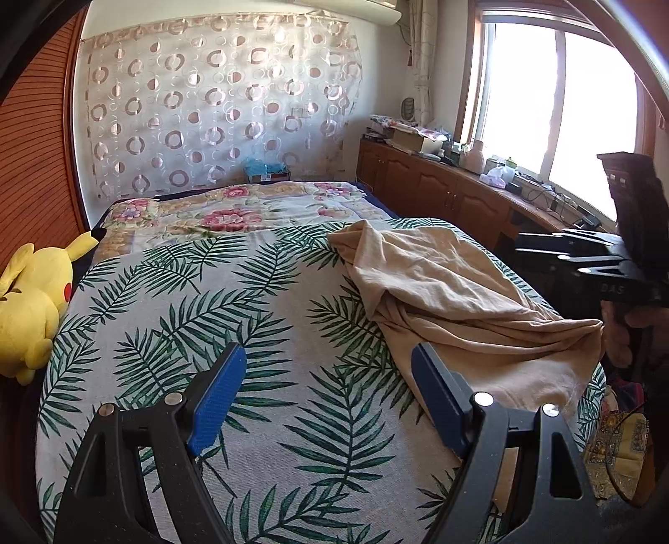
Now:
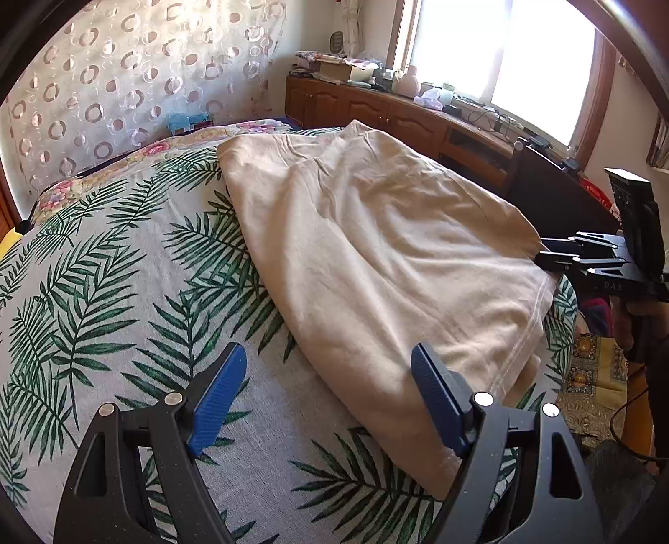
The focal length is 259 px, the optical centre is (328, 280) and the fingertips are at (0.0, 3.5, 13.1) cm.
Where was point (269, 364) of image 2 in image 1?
[405, 425]
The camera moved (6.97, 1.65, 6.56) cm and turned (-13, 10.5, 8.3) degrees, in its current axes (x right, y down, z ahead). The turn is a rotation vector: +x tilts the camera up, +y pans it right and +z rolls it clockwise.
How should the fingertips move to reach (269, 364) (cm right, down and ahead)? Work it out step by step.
Same point in image 1: (405, 425)
Lens distortion: too large to triangulate
Depth by eye ≈ 13.0 cm
Right of the camera ≈ -3.1 cm
Down from the camera ≈ 4.5 cm
From the fingertips = (right, down, depth) − fingertips = (-3.1, 4.5, 13.0) − (0.0, 3.5, 13.1) = (-3.1, 1.0, -0.1) cm
Would closing now pinch that exact spot? maybe
